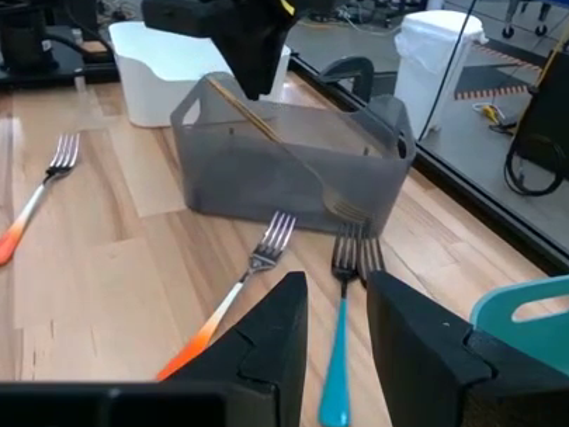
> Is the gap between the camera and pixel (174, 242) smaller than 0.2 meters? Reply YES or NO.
NO
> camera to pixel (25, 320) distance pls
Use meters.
That's 0.292 meters.
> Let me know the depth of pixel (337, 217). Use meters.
0.379 meters, roughly.
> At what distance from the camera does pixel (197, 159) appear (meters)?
0.375 meters.
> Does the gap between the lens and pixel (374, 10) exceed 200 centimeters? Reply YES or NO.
YES
